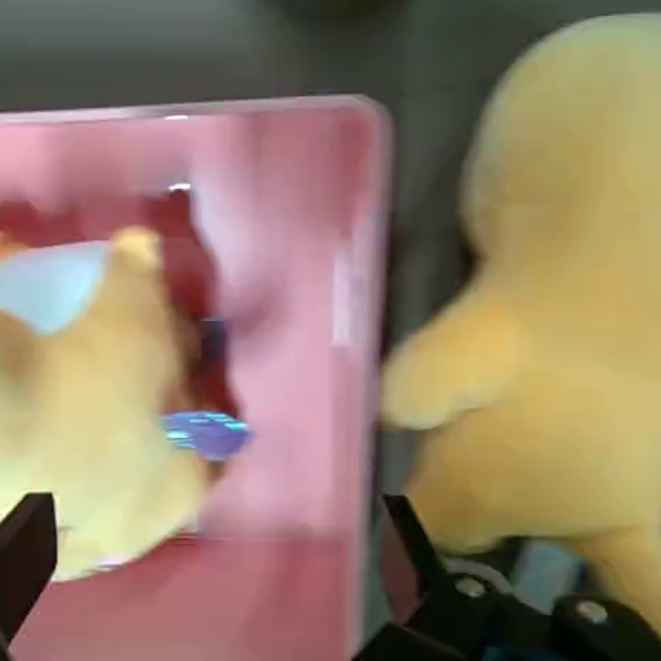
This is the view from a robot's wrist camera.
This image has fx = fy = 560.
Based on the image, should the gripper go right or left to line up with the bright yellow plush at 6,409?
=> left
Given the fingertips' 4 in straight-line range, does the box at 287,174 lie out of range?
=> yes
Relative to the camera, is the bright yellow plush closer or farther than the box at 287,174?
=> closer
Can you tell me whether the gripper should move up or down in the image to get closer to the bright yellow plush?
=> up
